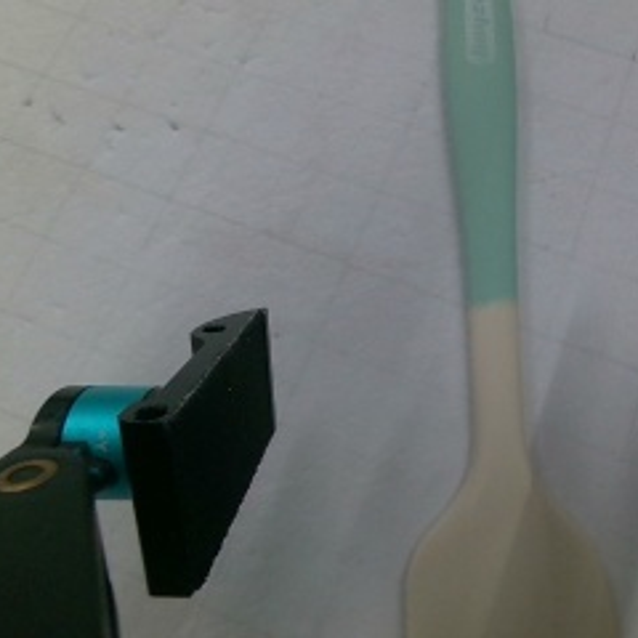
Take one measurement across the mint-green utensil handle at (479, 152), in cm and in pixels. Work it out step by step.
Actual size ≈ 1.5 cm
Opposite edges: (453, 152), (514, 152)
Size in the image = 514 - 453 = 61 px
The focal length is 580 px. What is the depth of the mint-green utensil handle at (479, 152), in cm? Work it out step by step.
Depth = focal length · actual size / size in the image = 580 · 1.5 / 61 = 14.3 cm
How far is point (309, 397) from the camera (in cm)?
12.5
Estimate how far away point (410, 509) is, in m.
0.119
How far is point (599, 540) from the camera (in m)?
0.117
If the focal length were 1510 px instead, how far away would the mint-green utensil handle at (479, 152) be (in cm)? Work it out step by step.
Depth = focal length · actual size / size in the image = 1510 · 1.5 / 61 = 37.1 cm
